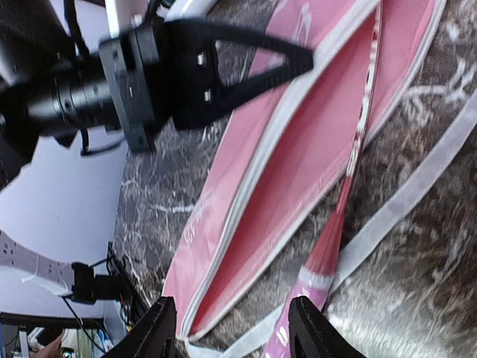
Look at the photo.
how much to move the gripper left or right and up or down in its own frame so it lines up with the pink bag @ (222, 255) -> 0.009 metres to the left; 0.060 metres down
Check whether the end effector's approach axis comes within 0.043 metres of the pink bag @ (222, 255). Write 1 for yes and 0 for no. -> 0
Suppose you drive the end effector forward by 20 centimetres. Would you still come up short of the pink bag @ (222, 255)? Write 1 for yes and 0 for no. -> 0
